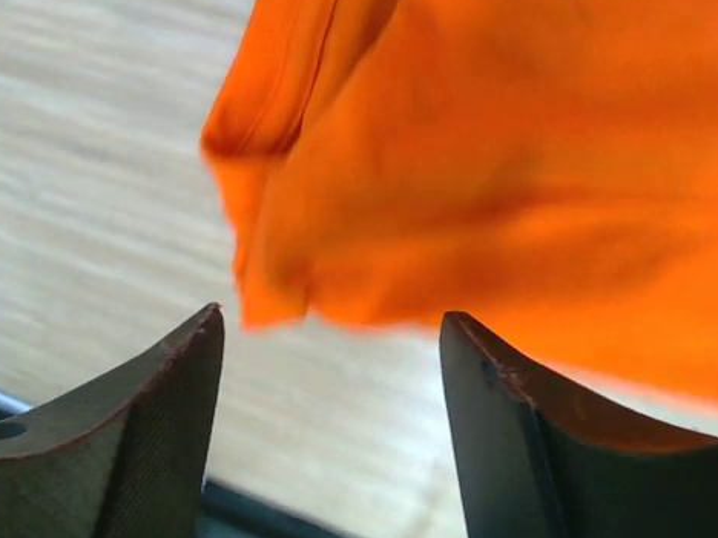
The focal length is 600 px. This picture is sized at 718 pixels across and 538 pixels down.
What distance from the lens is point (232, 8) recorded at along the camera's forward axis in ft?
0.523

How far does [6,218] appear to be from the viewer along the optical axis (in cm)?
22.9

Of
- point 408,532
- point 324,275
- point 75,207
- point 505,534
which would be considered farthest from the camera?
point 408,532

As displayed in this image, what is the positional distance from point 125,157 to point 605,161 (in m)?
0.146

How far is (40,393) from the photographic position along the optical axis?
0.286 m

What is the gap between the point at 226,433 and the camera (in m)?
0.258

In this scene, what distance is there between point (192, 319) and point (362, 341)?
0.268 feet

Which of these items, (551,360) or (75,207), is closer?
(551,360)

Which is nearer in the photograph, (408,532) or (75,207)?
(75,207)

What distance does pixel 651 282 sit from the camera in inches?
6.05

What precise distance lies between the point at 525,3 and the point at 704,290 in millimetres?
83

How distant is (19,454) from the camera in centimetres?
6.1

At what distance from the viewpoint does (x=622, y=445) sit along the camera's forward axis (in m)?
0.069

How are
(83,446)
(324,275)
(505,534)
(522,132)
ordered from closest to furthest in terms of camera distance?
(83,446)
(505,534)
(522,132)
(324,275)

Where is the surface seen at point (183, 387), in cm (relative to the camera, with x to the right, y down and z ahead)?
(-3.3, 2.2, 11.2)

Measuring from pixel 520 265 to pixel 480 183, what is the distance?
0.026 metres

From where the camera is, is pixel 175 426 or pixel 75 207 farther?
pixel 75 207

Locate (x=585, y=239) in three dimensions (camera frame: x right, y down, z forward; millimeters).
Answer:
(57, -7, 153)

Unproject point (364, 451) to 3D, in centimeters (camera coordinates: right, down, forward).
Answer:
(0.2, 7.1, 23.8)

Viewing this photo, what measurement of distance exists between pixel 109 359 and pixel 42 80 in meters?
0.119

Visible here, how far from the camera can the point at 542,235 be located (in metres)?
0.155

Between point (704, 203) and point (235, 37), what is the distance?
127 mm

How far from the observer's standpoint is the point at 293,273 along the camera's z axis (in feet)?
0.544
